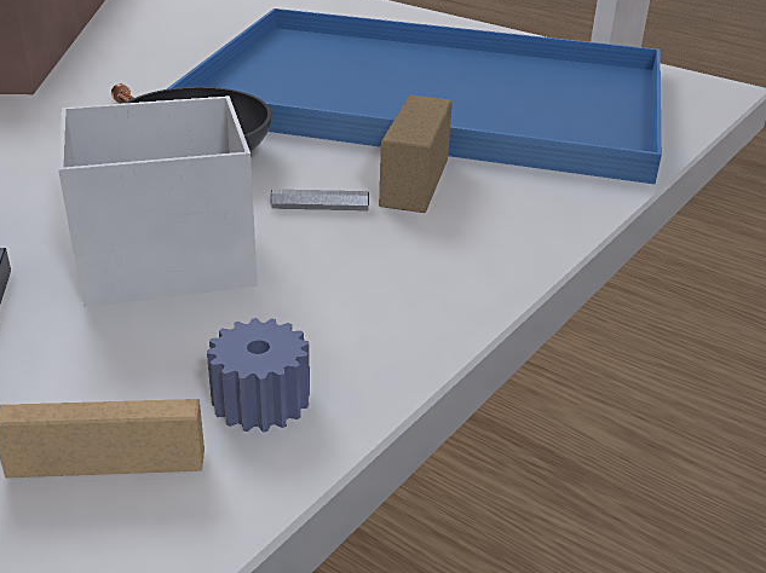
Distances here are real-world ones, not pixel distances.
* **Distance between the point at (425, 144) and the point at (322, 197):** 6 cm
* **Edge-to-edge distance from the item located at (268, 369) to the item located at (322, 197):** 13 cm
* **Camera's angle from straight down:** 57 degrees
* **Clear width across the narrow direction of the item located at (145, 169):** 6 cm
